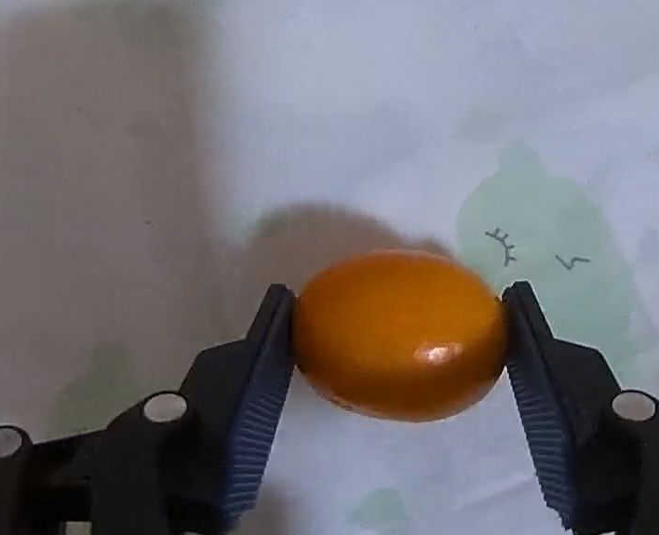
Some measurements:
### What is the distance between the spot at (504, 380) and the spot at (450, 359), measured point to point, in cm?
4 centimeters

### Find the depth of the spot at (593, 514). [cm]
7 centimeters

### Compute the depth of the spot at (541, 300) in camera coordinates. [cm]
14 centimeters

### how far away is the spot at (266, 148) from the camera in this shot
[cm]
16 centimeters

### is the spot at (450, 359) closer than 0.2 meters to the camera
yes

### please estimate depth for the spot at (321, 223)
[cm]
15 centimeters

